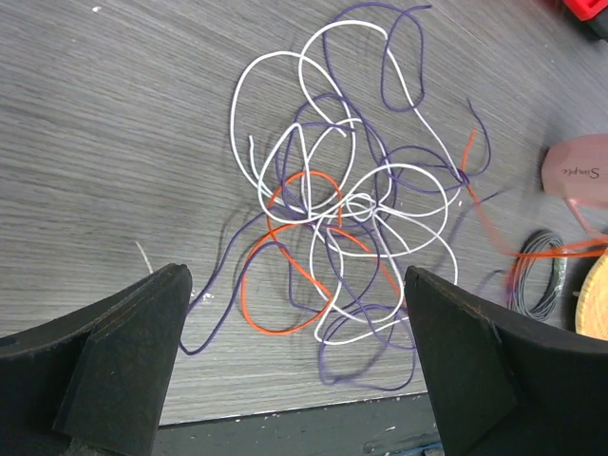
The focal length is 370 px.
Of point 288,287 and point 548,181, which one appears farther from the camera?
point 548,181

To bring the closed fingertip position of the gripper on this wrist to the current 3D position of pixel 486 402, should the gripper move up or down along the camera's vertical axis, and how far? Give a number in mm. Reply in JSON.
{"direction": "down", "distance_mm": 21}

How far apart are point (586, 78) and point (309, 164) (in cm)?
41.8

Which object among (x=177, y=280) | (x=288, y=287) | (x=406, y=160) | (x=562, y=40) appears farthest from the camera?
(x=562, y=40)

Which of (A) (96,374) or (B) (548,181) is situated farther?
(B) (548,181)

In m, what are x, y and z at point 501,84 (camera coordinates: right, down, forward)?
(0.190, -0.141, 0.357)

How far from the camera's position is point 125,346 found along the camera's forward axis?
0.312ft

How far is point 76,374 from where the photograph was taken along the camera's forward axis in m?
0.074

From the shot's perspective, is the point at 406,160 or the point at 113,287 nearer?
the point at 113,287

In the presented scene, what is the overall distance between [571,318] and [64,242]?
0.640m

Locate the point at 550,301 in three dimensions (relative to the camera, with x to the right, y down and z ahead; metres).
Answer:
(0.317, 0.092, 0.476)

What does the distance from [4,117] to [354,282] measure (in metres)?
0.235

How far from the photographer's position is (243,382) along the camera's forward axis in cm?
25.3

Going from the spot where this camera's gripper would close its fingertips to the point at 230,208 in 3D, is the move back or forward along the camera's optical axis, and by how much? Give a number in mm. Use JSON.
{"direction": "forward", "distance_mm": 78}

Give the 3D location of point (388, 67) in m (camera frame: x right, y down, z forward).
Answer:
(0.062, -0.121, 0.276)

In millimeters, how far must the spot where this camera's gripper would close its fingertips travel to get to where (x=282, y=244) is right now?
100

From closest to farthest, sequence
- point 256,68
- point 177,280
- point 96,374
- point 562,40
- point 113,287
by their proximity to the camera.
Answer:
point 96,374 < point 177,280 < point 113,287 < point 256,68 < point 562,40

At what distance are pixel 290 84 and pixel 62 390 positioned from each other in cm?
20.9

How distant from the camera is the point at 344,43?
25.2 cm

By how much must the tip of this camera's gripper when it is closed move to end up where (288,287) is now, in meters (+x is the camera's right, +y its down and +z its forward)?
(-0.008, 0.022, 0.110)

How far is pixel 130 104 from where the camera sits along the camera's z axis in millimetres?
188

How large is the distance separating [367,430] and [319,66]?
0.302 m

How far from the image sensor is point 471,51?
12.83 inches

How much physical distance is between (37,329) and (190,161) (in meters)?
0.140

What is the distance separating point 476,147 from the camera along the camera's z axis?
352 mm

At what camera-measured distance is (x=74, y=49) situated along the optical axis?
0.563ft

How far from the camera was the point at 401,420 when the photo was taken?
357 mm
